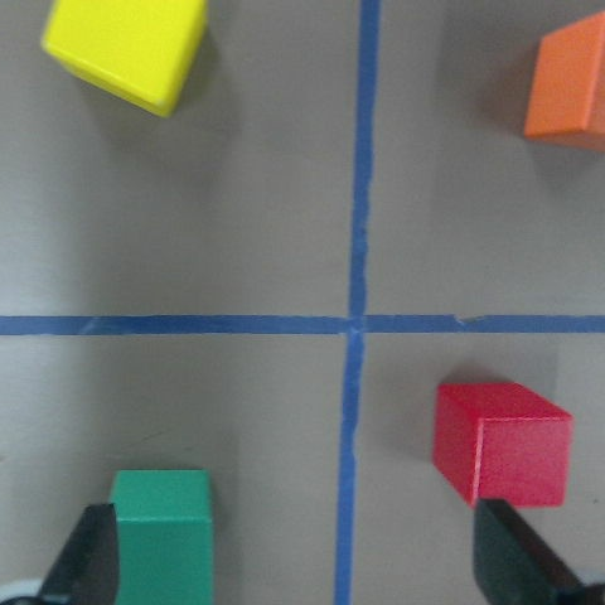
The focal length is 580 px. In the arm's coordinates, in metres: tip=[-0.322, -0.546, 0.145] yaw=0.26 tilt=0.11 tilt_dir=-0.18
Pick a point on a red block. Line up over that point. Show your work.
Red block: pixel (503, 440)
Where the gripper would land: (243, 368)
Offset right in the picture ~ 0.120 m
Offset up in the picture ~ -0.030 m
Picture right, in the arm's axes = (cos(yaw), sin(yaw)) = (cos(0.26), sin(0.26)) = (0.966, 0.257)
Picture up, in the arm's axes = (-sin(yaw), cos(yaw)) = (-0.257, 0.966)
Move = offset right * picture right + offset up * picture up = 0.120 * (0.966, 0.257) + (-0.030) * (-0.257, 0.966) = (0.124, 0.002) m
New position = tip + move = (-0.322, -0.546) + (0.124, 0.002) = (-0.198, -0.544) m
Length of the move = sqrt(0.124**2 + 0.002**2) = 0.124 m
Lined up to begin with (within 0.02 m)? 0.124 >= 0.02, so no
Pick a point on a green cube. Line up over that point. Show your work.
Green cube: pixel (161, 504)
Where the gripper would land: (243, 368)
Offset right in the picture ~ -0.044 m
Offset up in the picture ~ -0.057 m
Picture right, in the arm's axes = (cos(yaw), sin(yaw)) = (cos(0.26), sin(0.26)) = (0.966, 0.257)
Picture up, in the arm's axes = (-sin(yaw), cos(yaw)) = (-0.257, 0.966)
Move = offset right * picture right + offset up * picture up = -0.044 * (0.966, 0.257) + (-0.057) * (-0.257, 0.966) = (-0.028, -0.066) m
New position = tip + move = (-0.322, -0.546) + (-0.028, -0.066) = (-0.350, -0.612) m
Length of the move = sqrt((-0.028)**2 + (-0.066)**2) = 0.072 m
Lined up to begin with (within 0.02 m)? 0.072 >= 0.02, so no
